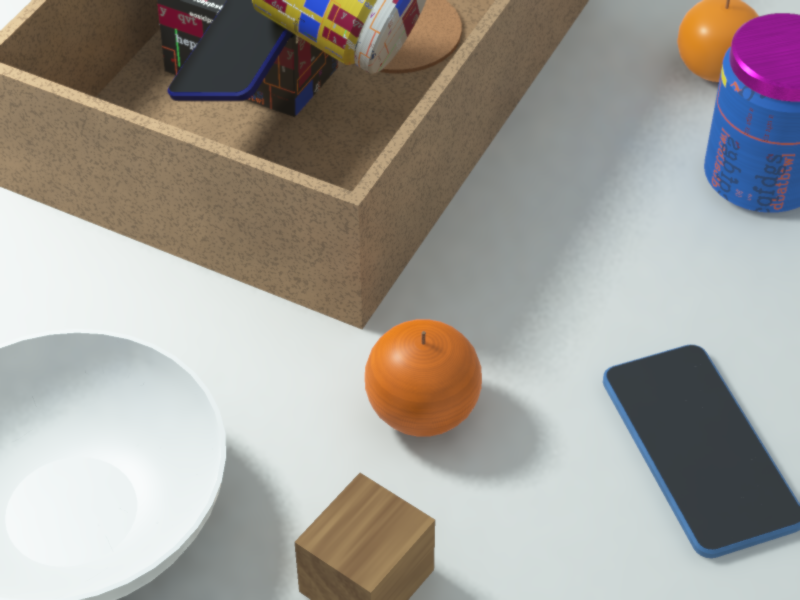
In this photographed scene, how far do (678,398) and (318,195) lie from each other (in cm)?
26.7

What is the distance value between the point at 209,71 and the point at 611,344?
0.340 metres

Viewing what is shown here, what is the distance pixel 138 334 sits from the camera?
112.7 centimetres

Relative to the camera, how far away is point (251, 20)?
1199 millimetres

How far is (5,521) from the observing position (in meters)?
1.023

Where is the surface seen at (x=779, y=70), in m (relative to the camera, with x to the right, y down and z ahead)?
(0.254, -0.154, 1.117)

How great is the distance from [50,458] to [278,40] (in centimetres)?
33.4

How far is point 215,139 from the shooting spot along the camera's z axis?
1248mm

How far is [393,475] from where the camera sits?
3.445ft

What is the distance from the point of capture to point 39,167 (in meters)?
1.177

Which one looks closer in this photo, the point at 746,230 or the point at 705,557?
the point at 705,557

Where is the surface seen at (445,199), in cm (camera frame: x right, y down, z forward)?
(3.3, -7.2, 119.6)

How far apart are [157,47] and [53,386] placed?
36.0 cm

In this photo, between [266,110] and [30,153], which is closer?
[30,153]

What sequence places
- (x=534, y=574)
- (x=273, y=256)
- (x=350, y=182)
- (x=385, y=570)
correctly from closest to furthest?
(x=385, y=570) → (x=534, y=574) → (x=273, y=256) → (x=350, y=182)

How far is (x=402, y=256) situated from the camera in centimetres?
115.2

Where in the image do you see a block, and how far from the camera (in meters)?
[366, 547], 0.951 meters

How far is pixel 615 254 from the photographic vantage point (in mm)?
1174
